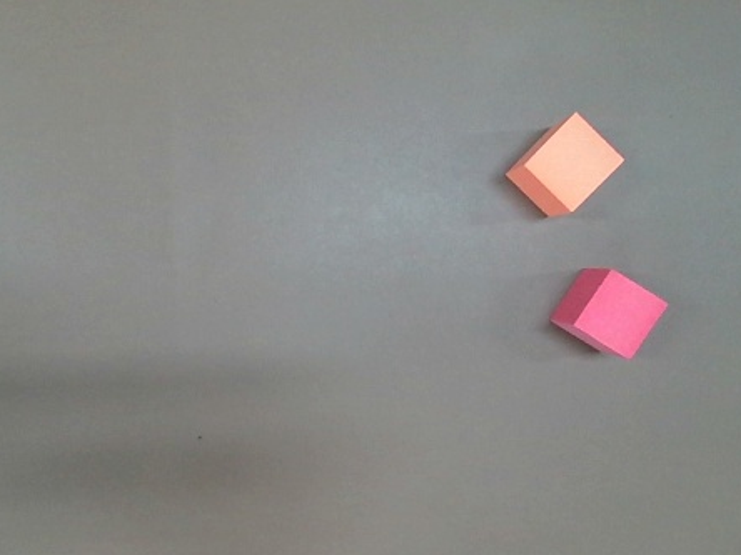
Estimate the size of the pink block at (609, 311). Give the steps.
Physical span ≈ 7.6 cm
Edge pixels: (571, 288), (646, 335)
Apparent span = sqrt((646 - 571)^2 + (335 - 288)^2) = 89 px
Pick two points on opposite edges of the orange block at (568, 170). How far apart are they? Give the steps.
Physical span ≈ 6.3 cm
Edge pixels: (538, 140), (590, 192)
Apparent span = sqrt((590 - 538)^2 + (192 - 140)^2) = 74 px
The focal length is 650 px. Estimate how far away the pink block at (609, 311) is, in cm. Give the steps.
Depth = focal length * physical span / apparent span = 650 * 7.6 / 89 = 55.5 cm
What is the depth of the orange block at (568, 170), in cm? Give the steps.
Depth = focal length * physical span / apparent span = 650 * 6.3 / 74 = 55.3 cm
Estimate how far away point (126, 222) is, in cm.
63.3
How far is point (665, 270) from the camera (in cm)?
61.4
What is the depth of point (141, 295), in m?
0.64
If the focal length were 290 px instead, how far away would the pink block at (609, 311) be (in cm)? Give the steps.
Depth = focal length * physical span / apparent span = 290 * 7.6 / 89 = 24.8 cm
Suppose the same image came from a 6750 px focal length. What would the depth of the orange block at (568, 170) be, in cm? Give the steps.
Depth = focal length * physical span / apparent span = 6750 * 6.3 / 74 = 574.7 cm
